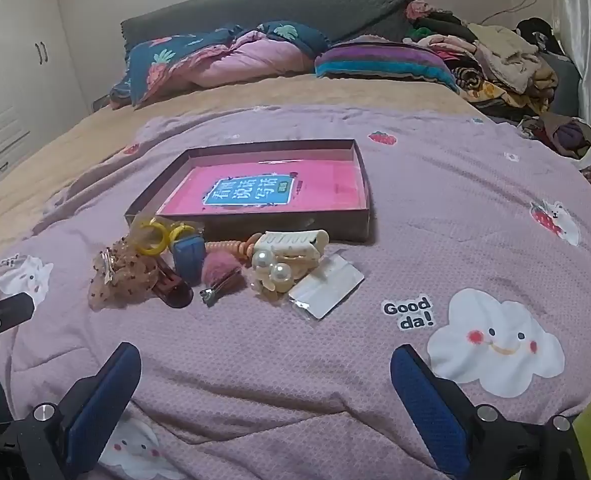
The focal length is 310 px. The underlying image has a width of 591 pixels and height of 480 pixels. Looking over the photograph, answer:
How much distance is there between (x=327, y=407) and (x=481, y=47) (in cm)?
200.2

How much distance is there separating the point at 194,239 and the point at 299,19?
6.779ft

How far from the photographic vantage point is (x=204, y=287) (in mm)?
304

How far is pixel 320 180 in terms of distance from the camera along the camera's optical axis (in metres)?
0.461

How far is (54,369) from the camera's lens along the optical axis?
22.4 centimetres

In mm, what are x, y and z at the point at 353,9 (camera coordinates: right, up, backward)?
(430, 1565, -1646)

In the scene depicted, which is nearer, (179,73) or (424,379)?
(424,379)

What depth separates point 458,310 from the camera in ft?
0.831

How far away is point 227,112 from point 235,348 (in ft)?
2.314

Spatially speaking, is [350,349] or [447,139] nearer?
[350,349]

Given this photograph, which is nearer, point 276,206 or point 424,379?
point 424,379

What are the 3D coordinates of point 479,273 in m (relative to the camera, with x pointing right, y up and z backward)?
(0.195, -0.032, -0.283)

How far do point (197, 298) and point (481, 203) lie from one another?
39.2 cm

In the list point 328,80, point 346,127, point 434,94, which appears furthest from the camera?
point 328,80

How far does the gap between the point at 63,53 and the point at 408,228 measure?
10.598 feet

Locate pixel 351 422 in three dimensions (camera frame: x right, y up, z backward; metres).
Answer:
(0.046, -0.136, -0.202)

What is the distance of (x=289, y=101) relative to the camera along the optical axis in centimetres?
89.8

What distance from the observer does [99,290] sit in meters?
0.283

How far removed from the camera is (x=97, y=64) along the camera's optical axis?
2.079 metres

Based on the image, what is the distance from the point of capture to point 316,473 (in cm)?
18.7

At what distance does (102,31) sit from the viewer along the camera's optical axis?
1.876 metres

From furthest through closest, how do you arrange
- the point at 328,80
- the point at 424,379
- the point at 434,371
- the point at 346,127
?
the point at 328,80, the point at 346,127, the point at 434,371, the point at 424,379

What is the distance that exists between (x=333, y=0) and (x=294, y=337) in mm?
2221
